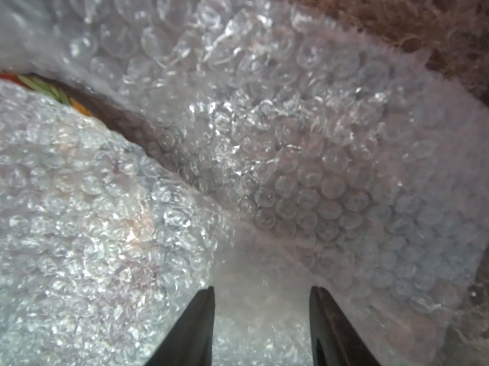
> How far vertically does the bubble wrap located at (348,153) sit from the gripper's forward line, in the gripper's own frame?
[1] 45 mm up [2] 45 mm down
[1] 45 mm up
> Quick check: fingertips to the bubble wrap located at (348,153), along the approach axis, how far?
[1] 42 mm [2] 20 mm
[1] 42 mm
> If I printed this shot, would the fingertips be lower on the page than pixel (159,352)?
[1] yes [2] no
[2] no
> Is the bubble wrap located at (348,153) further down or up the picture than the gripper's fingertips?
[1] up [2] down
[1] up
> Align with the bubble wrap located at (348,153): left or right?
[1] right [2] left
[1] right
